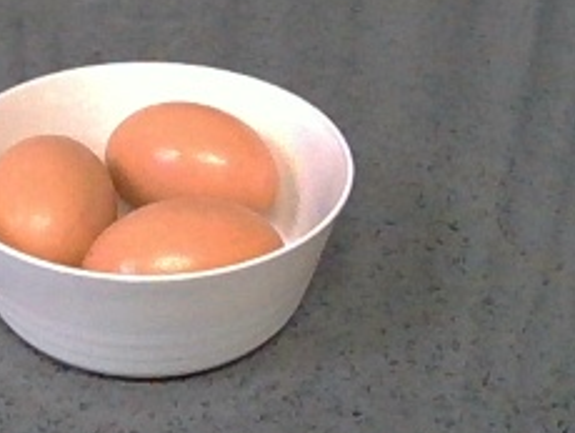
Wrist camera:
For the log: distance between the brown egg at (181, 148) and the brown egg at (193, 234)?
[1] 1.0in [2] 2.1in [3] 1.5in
2
